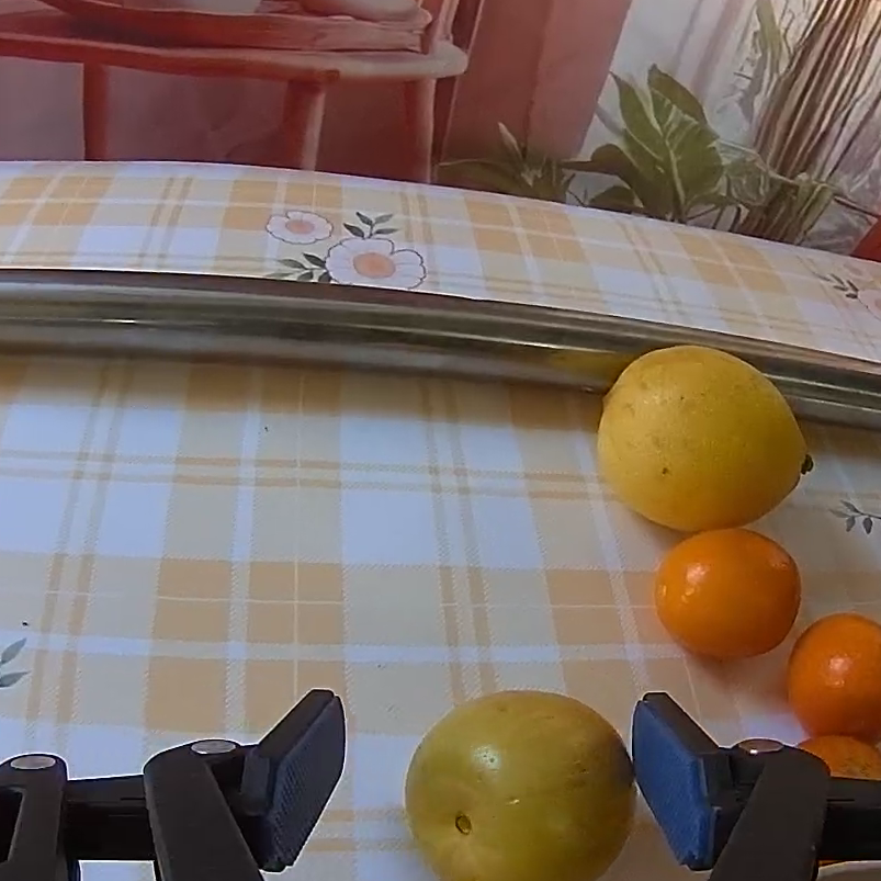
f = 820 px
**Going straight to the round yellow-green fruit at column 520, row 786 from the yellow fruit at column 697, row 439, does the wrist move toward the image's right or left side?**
Left

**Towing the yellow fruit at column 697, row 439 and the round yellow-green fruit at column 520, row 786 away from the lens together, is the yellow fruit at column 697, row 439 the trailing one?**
No

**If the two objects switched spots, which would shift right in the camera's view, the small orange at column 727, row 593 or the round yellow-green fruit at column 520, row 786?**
The round yellow-green fruit

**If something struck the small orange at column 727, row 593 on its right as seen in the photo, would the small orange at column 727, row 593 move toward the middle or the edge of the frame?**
The middle

